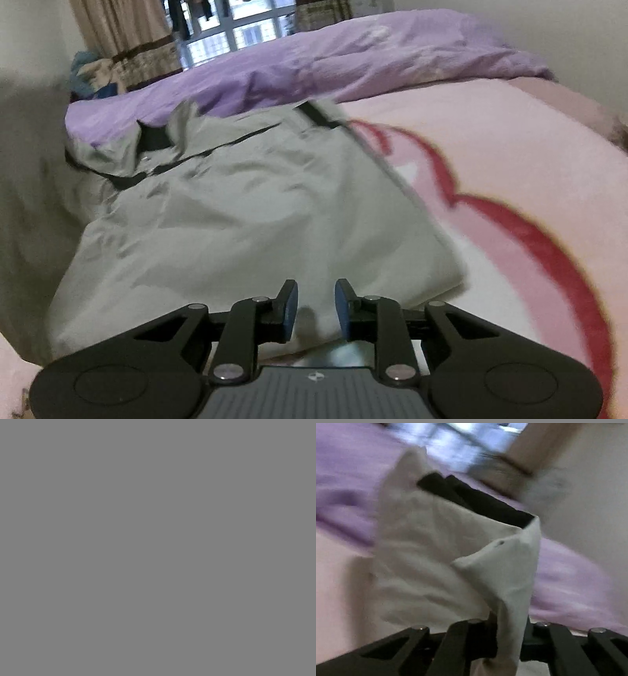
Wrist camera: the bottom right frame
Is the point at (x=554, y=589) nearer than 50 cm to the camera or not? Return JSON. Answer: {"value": false}
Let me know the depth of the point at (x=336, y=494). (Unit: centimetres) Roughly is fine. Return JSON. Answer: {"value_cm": 43}
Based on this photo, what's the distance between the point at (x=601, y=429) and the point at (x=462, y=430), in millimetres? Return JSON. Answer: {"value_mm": 1893}
